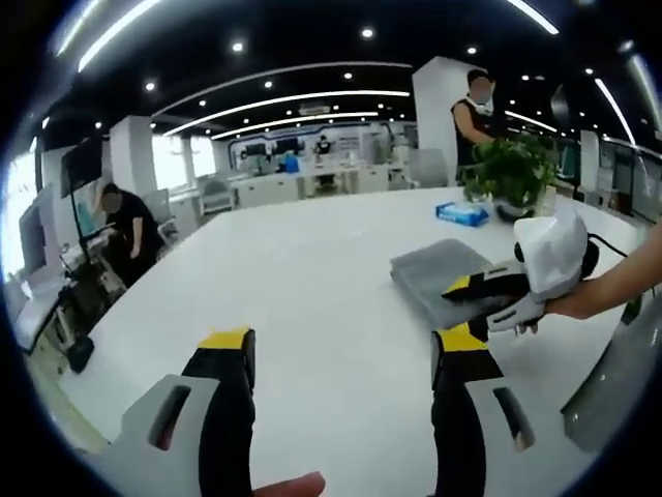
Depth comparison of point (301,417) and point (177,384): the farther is point (301,417).
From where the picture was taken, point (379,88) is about 4461mm away.
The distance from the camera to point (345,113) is 5340mm.
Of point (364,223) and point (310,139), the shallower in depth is point (364,223).
